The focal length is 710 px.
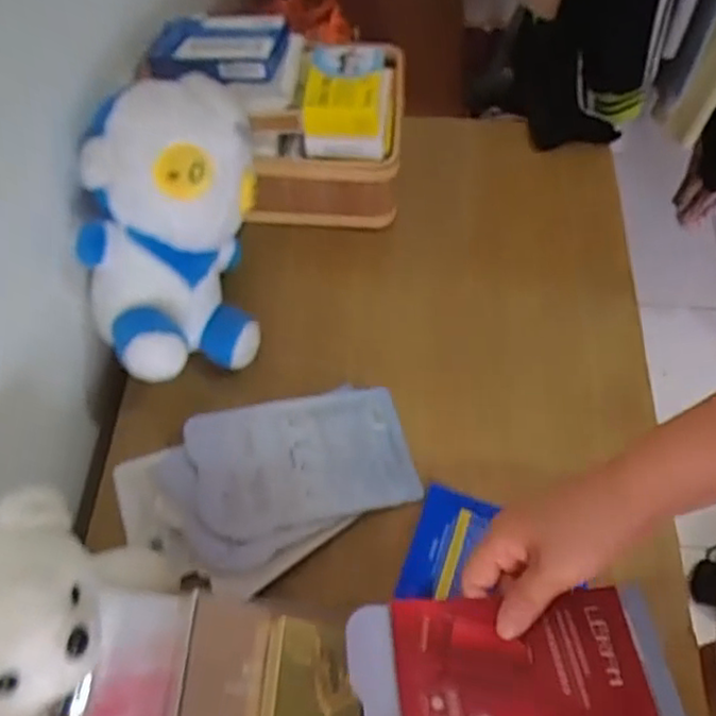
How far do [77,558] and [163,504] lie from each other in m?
0.139

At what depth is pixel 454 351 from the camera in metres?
0.738

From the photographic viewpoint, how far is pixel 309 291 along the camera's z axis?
0.742 metres

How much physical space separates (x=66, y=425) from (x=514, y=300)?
18.79 inches

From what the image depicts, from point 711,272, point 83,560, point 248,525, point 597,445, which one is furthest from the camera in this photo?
point 711,272

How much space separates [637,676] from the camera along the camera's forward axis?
423 mm

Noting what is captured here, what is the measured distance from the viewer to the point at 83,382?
25.69 inches

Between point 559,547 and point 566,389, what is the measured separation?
0.312m

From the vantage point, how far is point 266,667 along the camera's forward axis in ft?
1.572

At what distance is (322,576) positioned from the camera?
60.9cm

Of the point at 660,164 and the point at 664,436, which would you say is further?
the point at 660,164

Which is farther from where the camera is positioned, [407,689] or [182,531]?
[182,531]

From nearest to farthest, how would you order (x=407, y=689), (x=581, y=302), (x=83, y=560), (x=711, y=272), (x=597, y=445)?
1. (x=407, y=689)
2. (x=83, y=560)
3. (x=597, y=445)
4. (x=581, y=302)
5. (x=711, y=272)

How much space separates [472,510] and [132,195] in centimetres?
39.7

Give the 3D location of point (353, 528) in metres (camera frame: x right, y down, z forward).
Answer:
(-0.004, 0.147, 0.610)

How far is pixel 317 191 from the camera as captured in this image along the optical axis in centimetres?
74.2

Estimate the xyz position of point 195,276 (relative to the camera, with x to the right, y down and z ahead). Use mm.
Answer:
(-146, -73, 638)

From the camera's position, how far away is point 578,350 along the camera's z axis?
0.728 metres

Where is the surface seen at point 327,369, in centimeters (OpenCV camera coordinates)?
(-3.1, 1.1, 71.7)

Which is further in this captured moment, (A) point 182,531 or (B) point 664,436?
(A) point 182,531

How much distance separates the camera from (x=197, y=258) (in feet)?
2.077

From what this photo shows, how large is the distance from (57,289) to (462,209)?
44.3cm

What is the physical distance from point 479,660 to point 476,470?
245 millimetres
